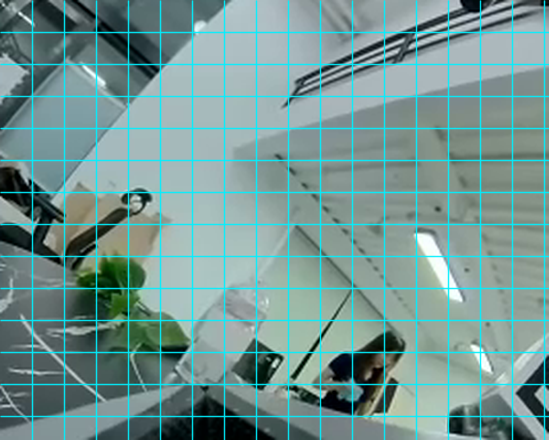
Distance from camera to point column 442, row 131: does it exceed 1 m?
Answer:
Yes.
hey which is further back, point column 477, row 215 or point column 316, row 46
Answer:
Point column 316, row 46.
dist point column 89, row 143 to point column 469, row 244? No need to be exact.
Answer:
4.0 m.
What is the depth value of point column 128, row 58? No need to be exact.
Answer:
3.1 m.
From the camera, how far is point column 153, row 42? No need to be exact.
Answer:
3.2 m.
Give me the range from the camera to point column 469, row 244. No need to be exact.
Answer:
2.9 m.
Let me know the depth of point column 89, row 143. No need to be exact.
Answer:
2.9 m.
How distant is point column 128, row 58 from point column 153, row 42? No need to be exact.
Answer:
0.4 m.
